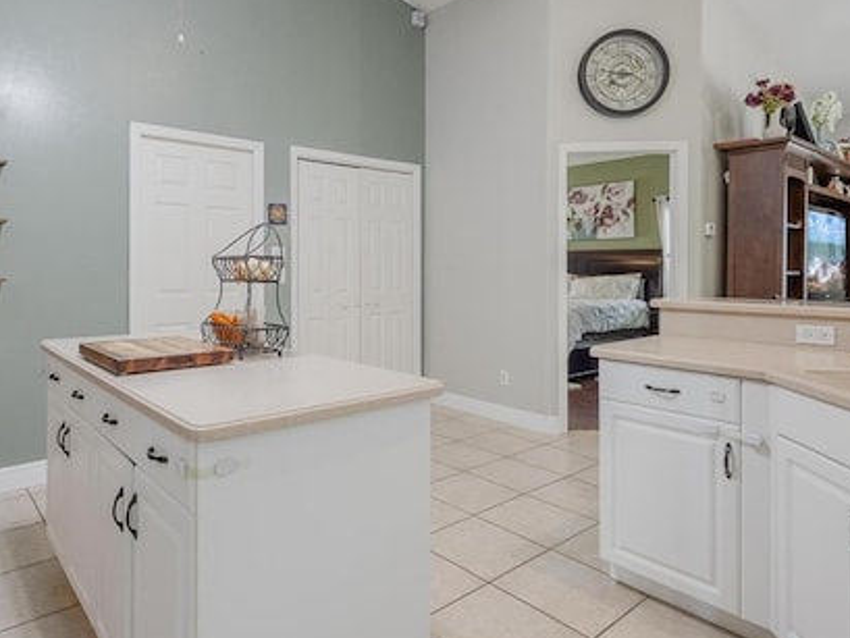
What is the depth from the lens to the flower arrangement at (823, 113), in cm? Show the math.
Edges: (825, 92), (825, 139)
Real size parallel to the image plane ≈ 38.4 cm
Apparent size = 139 − 92 = 47 px
Focal length ≈ 570 px
Distance = focal length × real size / apparent size = 570 × 38.4 / 47 = 465.7 cm
